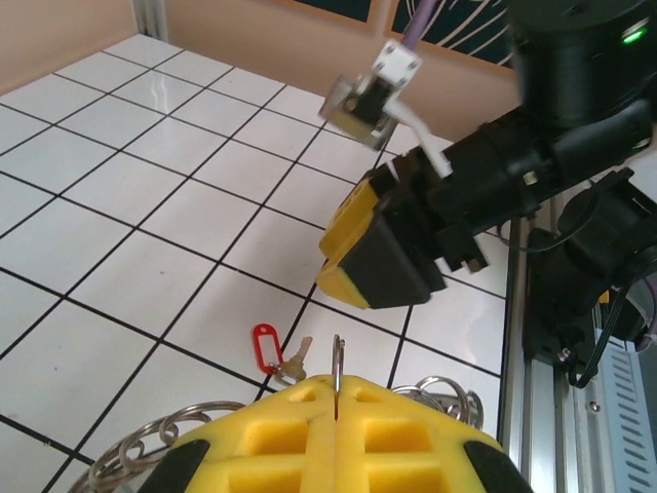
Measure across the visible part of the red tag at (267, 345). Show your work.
True span: about 4.8 cm
Opposite edges: (263, 323), (272, 374)
Apparent span = sqrt((272 - 263)^2 + (374 - 323)^2) = 52 px
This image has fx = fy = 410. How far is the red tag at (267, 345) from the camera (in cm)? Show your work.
Distance = focal length * true span / apparent span = 410 * 4.8 / 52 = 37.8 cm
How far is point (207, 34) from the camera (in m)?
0.752
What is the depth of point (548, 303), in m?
0.435
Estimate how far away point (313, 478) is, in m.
0.056
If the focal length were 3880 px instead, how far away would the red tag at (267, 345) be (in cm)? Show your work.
Distance = focal length * true span / apparent span = 3880 * 4.8 / 52 = 358.2 cm
